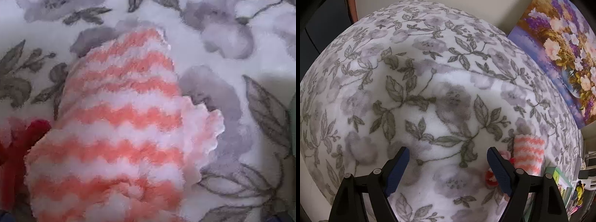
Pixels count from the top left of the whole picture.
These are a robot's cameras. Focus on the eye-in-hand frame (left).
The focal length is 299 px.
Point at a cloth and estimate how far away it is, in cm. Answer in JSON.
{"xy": [118, 157], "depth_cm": 14.2}
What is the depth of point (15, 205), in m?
0.164
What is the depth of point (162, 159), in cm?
14.4
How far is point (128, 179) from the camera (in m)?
0.144
